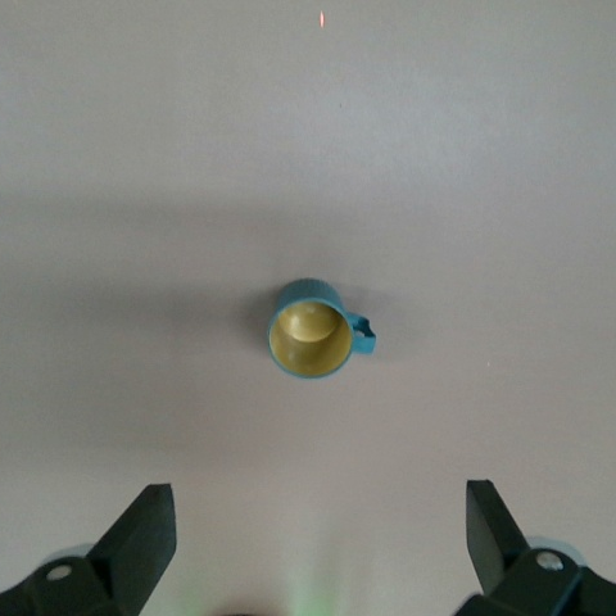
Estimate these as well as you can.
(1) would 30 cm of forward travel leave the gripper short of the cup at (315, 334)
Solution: Yes
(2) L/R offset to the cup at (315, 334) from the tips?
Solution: Left by 29 mm
